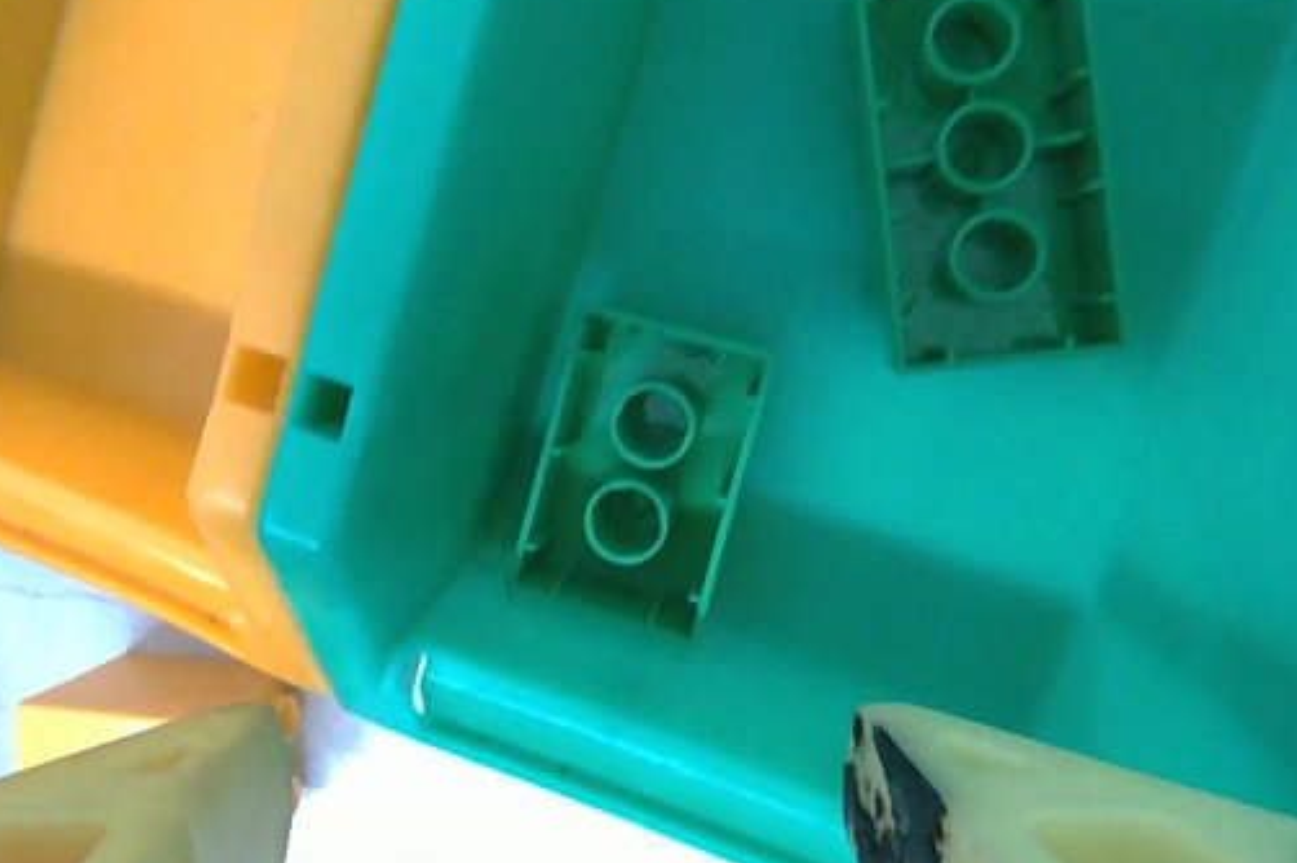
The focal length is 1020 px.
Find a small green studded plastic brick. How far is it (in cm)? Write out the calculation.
Pixel: (654, 414)
Opposite edges: (603, 606), (679, 329)
Size in pixels = sqrt((679 - 603)**2 + (606 - 329)**2) = 287 px
Actual size ~ 4.8 cm
Depth = focal length * actual size / size in pixels = 1020 * 4.8 / 287 = 17.1 cm
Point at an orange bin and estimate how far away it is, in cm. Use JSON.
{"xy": [63, 1], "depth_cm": 20.7}
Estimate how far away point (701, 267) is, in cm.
17.8
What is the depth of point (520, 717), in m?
0.147
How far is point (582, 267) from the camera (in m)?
0.182
